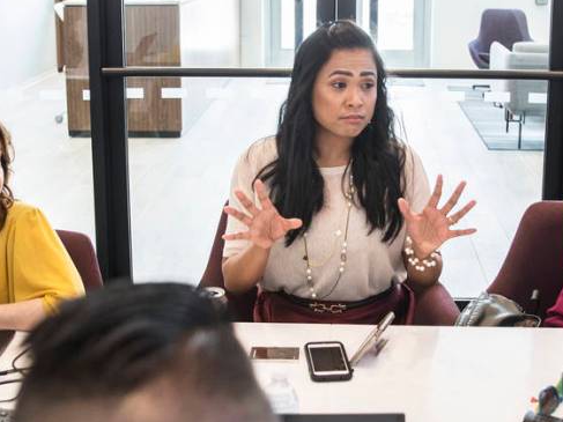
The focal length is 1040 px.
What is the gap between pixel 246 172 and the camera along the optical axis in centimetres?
282

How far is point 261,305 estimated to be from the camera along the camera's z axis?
271 centimetres

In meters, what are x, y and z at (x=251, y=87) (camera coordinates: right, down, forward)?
(-0.11, -0.47, 3.96)

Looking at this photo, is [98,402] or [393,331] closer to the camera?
[98,402]

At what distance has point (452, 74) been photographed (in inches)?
149

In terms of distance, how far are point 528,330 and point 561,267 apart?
1.59 ft

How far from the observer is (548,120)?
147 inches

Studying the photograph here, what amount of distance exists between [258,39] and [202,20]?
222 millimetres

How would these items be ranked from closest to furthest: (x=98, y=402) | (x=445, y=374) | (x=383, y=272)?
(x=98, y=402)
(x=445, y=374)
(x=383, y=272)

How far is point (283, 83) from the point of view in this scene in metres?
3.93

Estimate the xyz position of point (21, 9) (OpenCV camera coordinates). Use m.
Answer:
(-1.01, -0.78, 4.09)

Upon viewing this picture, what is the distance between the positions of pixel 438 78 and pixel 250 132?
78cm

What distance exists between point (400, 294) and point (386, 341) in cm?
51

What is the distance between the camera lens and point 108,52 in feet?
12.6

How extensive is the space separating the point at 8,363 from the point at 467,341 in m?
0.99

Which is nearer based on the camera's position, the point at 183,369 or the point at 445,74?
the point at 183,369

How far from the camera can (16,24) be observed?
164 inches

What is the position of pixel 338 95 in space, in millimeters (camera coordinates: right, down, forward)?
(148, -302, 2719)

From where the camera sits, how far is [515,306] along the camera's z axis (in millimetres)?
2520

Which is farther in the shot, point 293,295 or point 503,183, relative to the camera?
point 503,183

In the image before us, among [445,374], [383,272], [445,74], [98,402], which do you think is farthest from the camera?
[445,74]

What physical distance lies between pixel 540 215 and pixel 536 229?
0.04 metres

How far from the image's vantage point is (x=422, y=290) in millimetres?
2761
